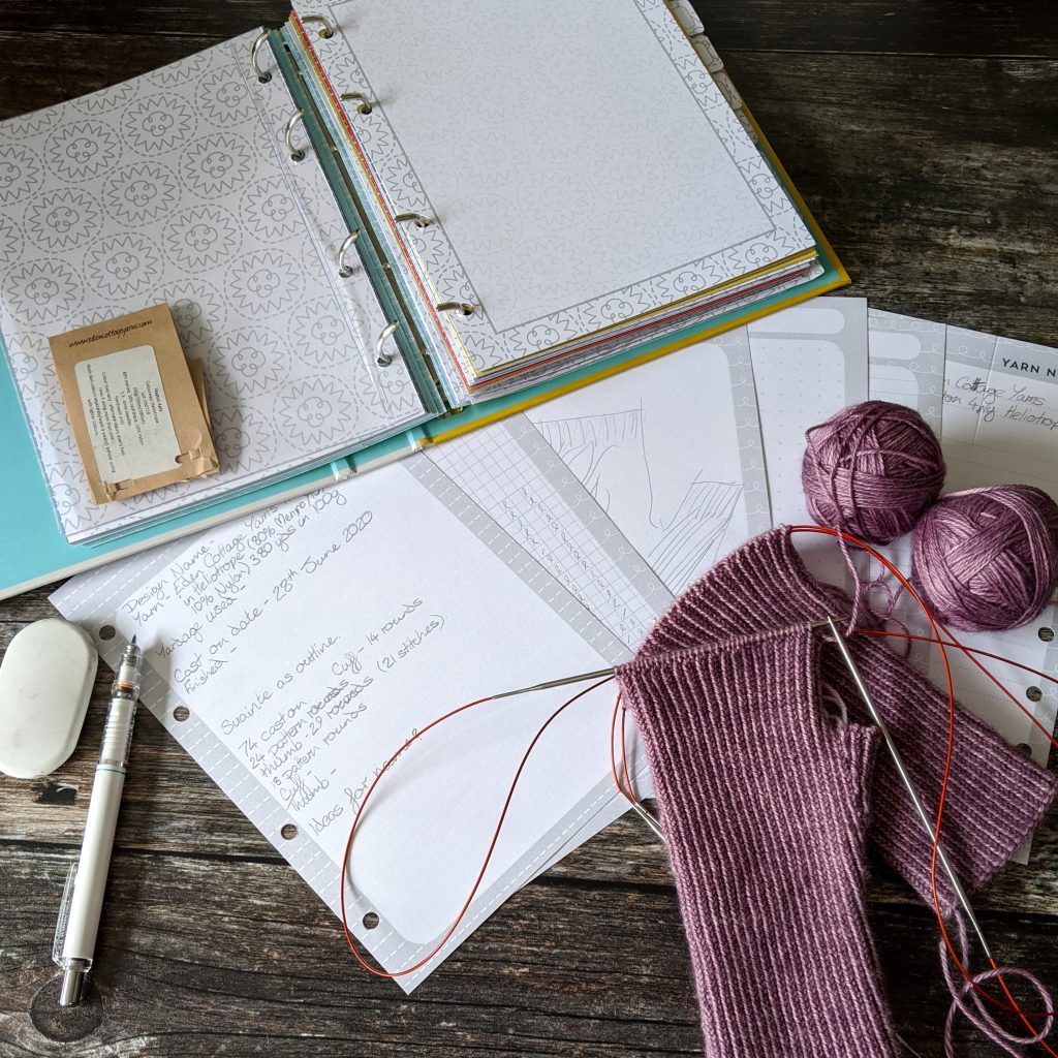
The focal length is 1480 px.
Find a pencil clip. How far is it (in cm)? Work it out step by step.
Position in the image: (63, 914)
Endpoints: (55, 964), (75, 860)
Apparent span = sqrt((75 - 55)^2 + (964 - 860)^2) = 106 px
True span: about 4.1 cm
Distance from the camera = focal length * true span / apparent span = 1480 * 4.1 / 106 = 57.2 cm
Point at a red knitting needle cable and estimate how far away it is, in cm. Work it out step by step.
Position in the image: (488, 853)
Endpoints: (354, 956), (609, 676)
Apparent span = sqrt((609 - 354)^2 + (956 - 676)^2) = 379 px
True span: about 14.7 cm
Distance from the camera = focal length * true span / apparent span = 1480 * 14.7 / 379 = 57.4 cm
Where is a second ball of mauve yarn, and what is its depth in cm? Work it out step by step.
Position in the image: (872, 470)
Endpoints: (808, 509), (933, 434)
Apparent span = sqrt((933 - 808)^2 + (509 - 434)^2) = 146 px
True span: about 5.8 cm
Distance from the camera = focal length * true span / apparent span = 1480 * 5.8 / 146 = 58.8 cm
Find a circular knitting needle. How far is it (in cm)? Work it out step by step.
Position in the image: (908, 782)
Endpoints: (829, 617), (990, 960)
Apparent span = sqrt((990 - 829)^2 + (960 - 617)^2) = 379 px
True span: about 14.3 cm
Distance from the camera = focal length * true span / apparent span = 1480 * 14.3 / 379 = 55.8 cm
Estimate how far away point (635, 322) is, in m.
0.630
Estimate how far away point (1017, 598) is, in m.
0.572
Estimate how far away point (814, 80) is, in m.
0.706
